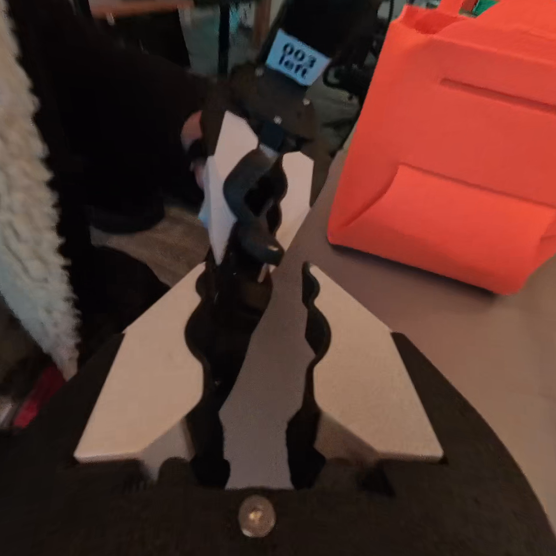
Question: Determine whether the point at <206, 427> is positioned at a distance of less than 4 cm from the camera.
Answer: no

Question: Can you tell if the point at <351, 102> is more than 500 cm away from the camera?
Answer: no

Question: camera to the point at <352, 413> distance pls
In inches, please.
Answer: The camera is 2.7 in from the point at <352, 413>.

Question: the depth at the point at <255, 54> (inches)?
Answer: Looks like 168.1 in.

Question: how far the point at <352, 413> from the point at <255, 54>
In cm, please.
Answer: Roughly 511.1 cm in a straight line.

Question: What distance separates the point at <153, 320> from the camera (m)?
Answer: The point at <153, 320> sits about 0.096 m away.

